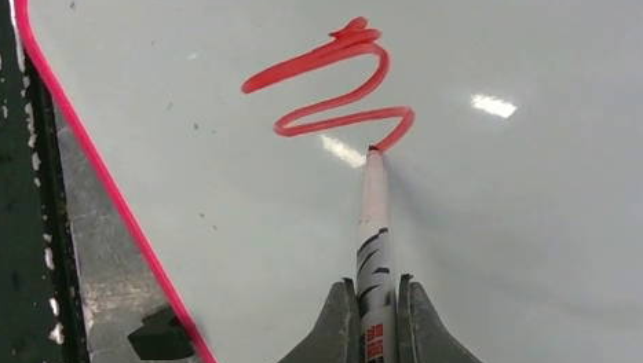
Looking through the camera, the marker seen at (373, 253) is about 151 mm away.
Comparing the spot at pixel (343, 332) and the spot at pixel (135, 211), the smaller distance from the camera belongs to the spot at pixel (343, 332).
Relative to the camera, the spot at pixel (624, 15) sits at a depth of 139 mm.
Checking the spot at pixel (204, 249) against the spot at pixel (636, 289), the one with less depth is the spot at pixel (636, 289).
Between the spot at pixel (555, 222) and the spot at pixel (332, 211), the one lying at greater depth is the spot at pixel (332, 211).
